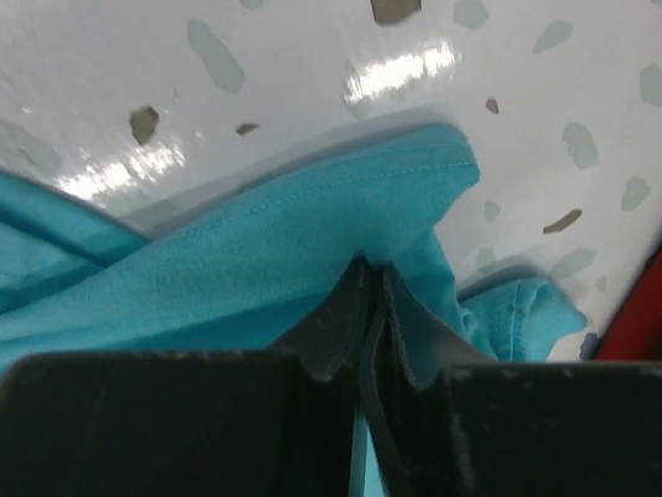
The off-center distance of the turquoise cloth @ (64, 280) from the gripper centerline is 8.1 cm to the left.
